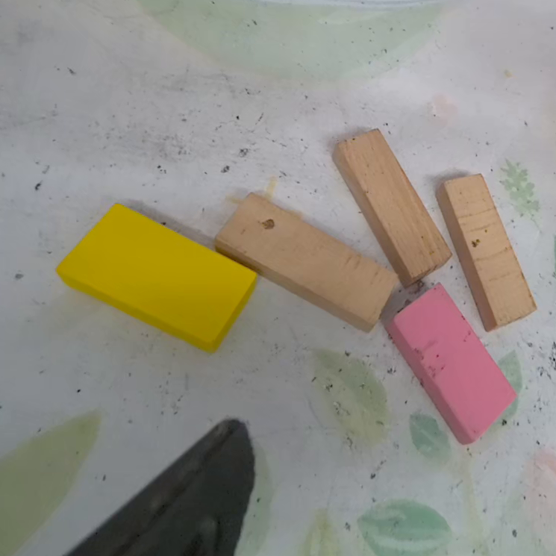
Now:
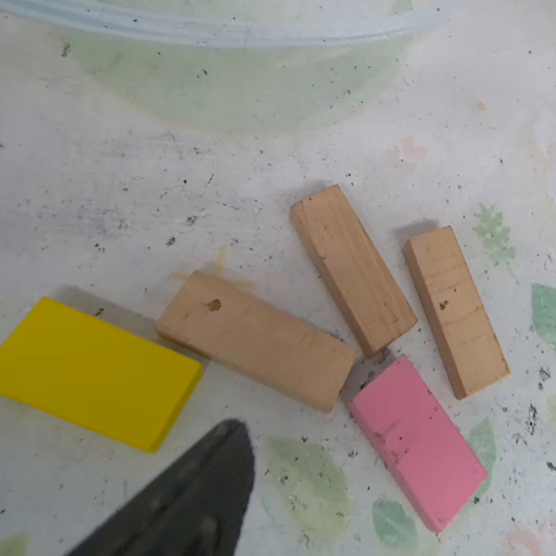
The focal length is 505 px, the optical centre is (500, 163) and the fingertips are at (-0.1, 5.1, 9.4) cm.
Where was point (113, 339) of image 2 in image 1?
[178, 246]
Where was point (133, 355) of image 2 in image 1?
[195, 263]
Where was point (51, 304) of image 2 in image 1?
[123, 210]
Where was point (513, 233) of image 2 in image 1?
[537, 188]
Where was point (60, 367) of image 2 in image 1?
[132, 265]
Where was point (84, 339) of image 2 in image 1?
[152, 243]
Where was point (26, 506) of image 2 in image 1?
[99, 388]
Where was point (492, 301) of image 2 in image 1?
[518, 246]
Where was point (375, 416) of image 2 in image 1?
[413, 334]
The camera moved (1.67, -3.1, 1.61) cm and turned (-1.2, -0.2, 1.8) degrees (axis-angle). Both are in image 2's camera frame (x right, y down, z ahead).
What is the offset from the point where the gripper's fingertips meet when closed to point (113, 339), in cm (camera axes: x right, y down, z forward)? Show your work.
Same point in image 1: (178, 246)
Lens distortion: small
With the camera's turn undone = (178, 246) rotated by (1.2, 0.2, -1.8) degrees = (184, 245)
Parallax in y = 245 - 339 = -94 px
Pixels from centre = 245 - 163 = 82 px
Depth = (focal length × move down - pixels from centre × move ahead) / parallax = (505 × (-3.1) - 82 × 1.61) / (-94) = (-1565.5 - 132.02) / (-94) = -1697.52 / (-94) = 18.1 cm
Right of the camera ≈ -13.9 cm
Down from the camera ≈ 5.9 cm
Offset = (right, down, depth) - fingertips = (-13.9, 5.9, 18.1) - (-0.1, 5.1, 9.4) = (-13.8, 0.8, 8.7) cm
Between the fingers? no
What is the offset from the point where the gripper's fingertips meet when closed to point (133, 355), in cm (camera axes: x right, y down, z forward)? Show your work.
Same point in image 1: (195, 263)
Lens distortion: small
With the camera's turn undone = (195, 263) rotated by (1.2, 0.2, -1.8) degrees = (202, 261)
Parallax in y = 261 - 355 = -94 px
Pixels from centre = 261 - 163 = 98 px
Depth = (focal length × move down - pixels from centre × move ahead) / parallax = (505 × (-3.1) - 98 × 1.61) / (-94) = (-1565.5 - 157.78) / (-94) = -1723.28 / (-94) = 18.3 cm
Right of the camera ≈ -13.2 cm
Down from the camera ≈ 6.6 cm
Offset = (right, down, depth) - fingertips = (-13.2, 6.6, 18.3) - (-0.1, 5.1, 9.4) = (-13.1, 1.5, 8.9) cm
Between the fingers? no
